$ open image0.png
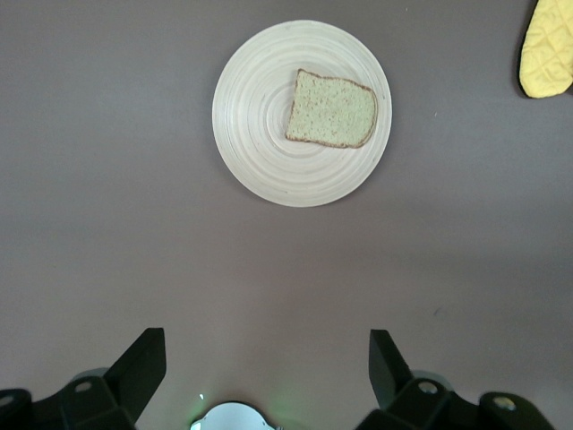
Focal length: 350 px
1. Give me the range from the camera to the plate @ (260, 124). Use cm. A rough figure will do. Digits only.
61
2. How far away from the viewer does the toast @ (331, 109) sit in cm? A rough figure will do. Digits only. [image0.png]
59
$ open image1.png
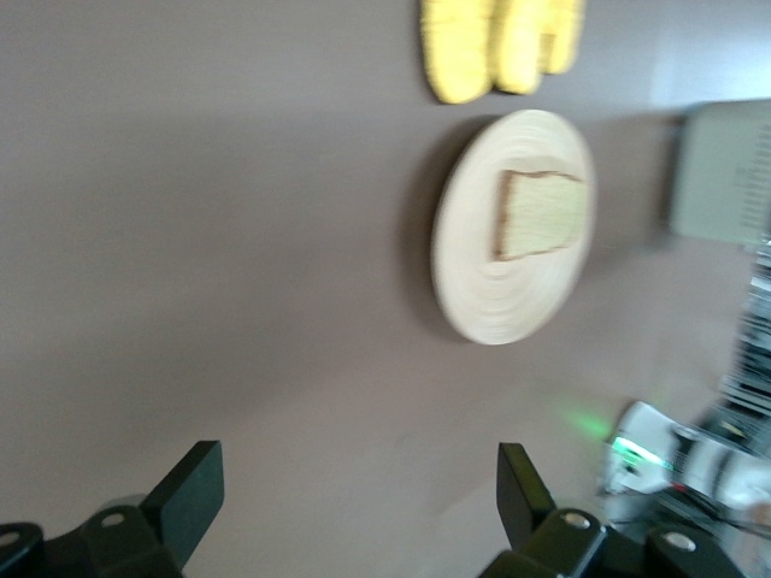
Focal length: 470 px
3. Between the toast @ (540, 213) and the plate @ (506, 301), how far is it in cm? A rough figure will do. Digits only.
13
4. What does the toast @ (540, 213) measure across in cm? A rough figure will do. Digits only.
11
